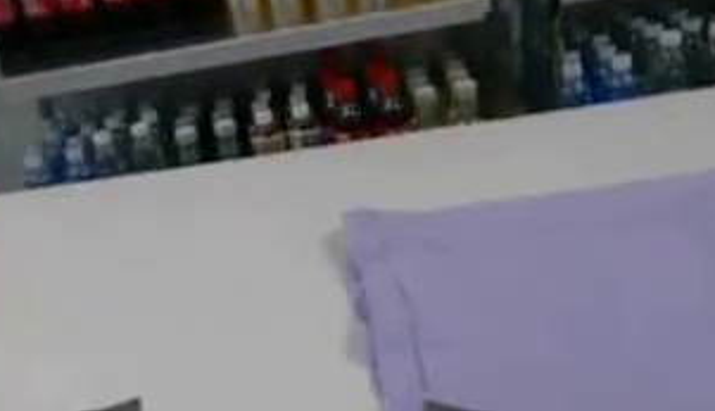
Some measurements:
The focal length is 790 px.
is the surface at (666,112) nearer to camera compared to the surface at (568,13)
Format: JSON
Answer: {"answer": true}
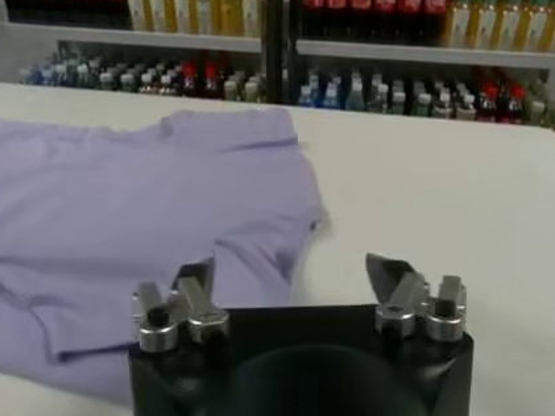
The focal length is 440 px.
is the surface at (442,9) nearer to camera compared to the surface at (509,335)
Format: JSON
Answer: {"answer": false}
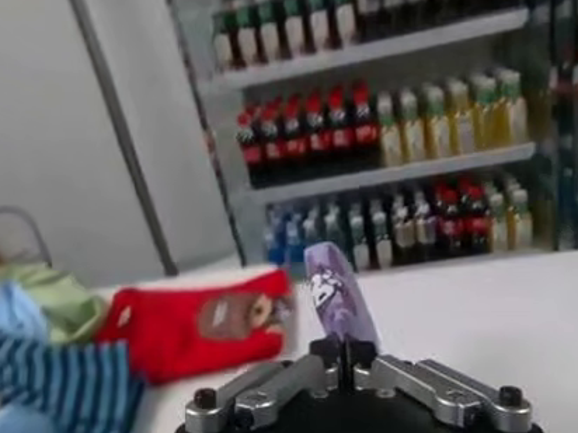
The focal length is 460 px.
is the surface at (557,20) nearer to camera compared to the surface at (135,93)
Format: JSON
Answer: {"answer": true}
